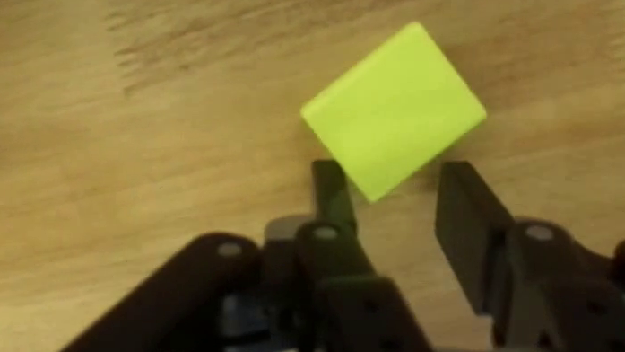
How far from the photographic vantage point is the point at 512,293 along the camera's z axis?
12.9 centimetres

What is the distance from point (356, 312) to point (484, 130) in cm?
10.0

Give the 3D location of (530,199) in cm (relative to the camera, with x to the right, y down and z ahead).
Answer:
(6.0, 0.6, 18.8)

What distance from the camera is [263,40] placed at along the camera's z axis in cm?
17.3

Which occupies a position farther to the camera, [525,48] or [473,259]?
[525,48]

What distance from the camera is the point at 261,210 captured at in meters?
0.18

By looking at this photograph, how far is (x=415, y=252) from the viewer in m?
0.19

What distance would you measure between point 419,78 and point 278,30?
0.04m

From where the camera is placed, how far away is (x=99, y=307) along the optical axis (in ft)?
0.62

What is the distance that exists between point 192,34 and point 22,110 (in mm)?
51

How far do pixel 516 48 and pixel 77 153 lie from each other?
4.82 inches

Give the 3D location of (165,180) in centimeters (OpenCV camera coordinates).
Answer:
(-4.1, 0.1, 18.1)

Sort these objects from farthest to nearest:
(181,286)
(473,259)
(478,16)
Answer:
(478,16) > (473,259) > (181,286)

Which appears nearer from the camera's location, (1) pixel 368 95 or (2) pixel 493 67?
(1) pixel 368 95

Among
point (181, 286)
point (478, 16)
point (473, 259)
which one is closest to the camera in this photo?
point (181, 286)

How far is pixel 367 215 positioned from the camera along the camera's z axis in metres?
0.19

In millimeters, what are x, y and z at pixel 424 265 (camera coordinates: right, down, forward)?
(32, 25, 191)

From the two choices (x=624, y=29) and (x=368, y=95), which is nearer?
(x=368, y=95)

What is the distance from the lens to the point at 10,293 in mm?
186

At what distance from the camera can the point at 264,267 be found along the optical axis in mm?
125

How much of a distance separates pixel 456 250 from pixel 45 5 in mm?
122

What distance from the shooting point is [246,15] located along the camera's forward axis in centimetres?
17.1
